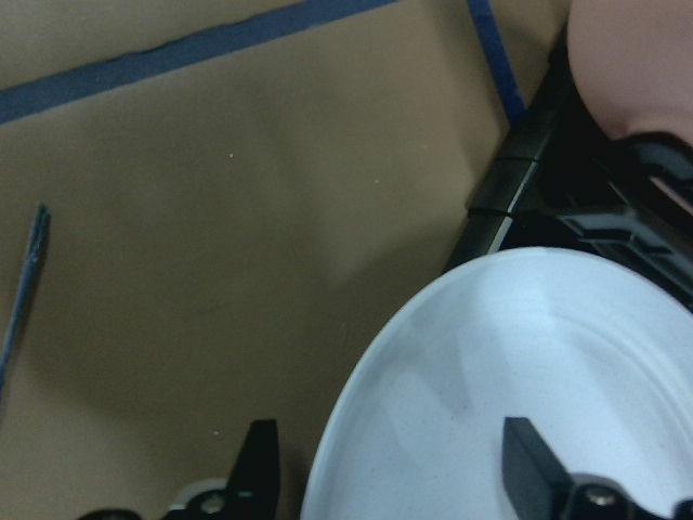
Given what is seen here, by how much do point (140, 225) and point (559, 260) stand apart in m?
0.149

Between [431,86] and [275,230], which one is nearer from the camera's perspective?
[275,230]

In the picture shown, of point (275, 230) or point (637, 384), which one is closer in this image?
point (275, 230)

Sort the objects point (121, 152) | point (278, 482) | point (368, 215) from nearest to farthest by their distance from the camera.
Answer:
point (278, 482) → point (121, 152) → point (368, 215)

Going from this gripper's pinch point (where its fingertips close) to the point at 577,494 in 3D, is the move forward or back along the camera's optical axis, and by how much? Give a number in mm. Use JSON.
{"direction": "back", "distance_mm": 52}

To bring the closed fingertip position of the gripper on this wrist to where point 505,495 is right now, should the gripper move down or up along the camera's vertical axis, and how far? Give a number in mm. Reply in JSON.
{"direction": "down", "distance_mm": 30}

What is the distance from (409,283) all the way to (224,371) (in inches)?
3.18

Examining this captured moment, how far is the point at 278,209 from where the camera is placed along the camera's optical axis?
0.185m

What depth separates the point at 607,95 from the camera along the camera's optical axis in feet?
0.583

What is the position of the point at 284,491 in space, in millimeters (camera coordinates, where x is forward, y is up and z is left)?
(191, -89, 26)

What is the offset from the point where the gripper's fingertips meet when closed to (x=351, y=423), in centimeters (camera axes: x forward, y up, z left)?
(0.6, 0.4, 1.2)

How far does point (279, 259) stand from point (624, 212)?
0.388ft

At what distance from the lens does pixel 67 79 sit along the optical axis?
6.38 inches

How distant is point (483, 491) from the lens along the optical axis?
186 millimetres

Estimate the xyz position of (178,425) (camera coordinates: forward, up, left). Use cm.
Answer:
(17.1, -5.7, 5.9)

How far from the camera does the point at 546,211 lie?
19.7 centimetres

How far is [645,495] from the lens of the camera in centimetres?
20.2

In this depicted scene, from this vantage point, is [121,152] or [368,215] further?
[368,215]

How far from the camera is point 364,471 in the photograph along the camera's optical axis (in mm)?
172

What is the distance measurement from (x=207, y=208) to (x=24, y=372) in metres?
0.077

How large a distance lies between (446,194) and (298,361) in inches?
3.66

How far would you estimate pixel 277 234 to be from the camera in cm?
18.4

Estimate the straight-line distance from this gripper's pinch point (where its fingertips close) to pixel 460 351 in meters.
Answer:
0.046

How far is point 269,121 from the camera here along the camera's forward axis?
0.185 metres

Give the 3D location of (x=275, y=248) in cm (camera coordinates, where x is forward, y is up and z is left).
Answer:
(18.4, 0.4, 2.8)

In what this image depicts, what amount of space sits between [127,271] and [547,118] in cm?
18.1

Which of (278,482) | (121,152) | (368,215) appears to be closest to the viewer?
(278,482)
